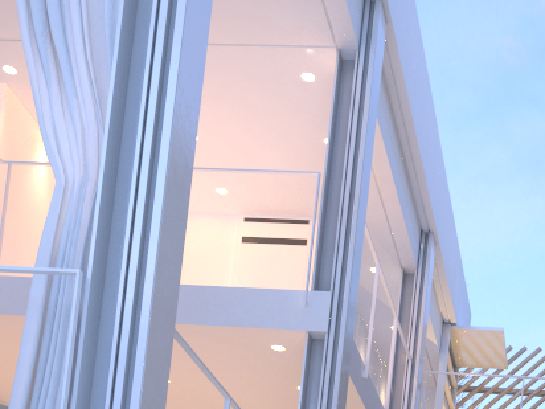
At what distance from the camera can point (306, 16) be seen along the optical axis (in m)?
5.04

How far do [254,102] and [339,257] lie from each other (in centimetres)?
109

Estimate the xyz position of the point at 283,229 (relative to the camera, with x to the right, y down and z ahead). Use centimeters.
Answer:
(5, 12, 640)

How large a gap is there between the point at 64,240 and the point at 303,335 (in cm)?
186

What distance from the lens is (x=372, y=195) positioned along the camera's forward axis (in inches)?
240

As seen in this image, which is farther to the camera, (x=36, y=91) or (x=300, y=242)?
(x=300, y=242)

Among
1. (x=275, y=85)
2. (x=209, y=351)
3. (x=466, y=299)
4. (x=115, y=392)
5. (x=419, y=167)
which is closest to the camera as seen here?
(x=115, y=392)

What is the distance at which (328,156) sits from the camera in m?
4.97

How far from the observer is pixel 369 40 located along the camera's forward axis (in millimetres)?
5175

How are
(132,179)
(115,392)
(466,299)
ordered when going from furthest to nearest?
1. (466,299)
2. (132,179)
3. (115,392)

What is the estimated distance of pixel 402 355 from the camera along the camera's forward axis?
6.55 m

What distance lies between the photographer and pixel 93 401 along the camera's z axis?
8.80ft

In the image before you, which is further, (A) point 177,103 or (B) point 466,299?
(B) point 466,299

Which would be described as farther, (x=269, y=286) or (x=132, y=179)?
(x=269, y=286)

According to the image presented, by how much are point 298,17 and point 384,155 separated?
94 cm

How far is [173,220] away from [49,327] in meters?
0.39

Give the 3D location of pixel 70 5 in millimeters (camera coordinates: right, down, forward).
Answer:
(-468, -416, 3201)

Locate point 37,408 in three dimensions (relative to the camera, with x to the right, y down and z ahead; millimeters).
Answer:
(-568, 456, 2760)

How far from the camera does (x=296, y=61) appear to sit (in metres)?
5.29

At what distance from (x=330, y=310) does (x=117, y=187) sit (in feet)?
6.10

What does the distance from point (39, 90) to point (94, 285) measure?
0.58 m

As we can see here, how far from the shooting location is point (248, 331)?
4.73m

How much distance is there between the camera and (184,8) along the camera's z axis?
2.99m
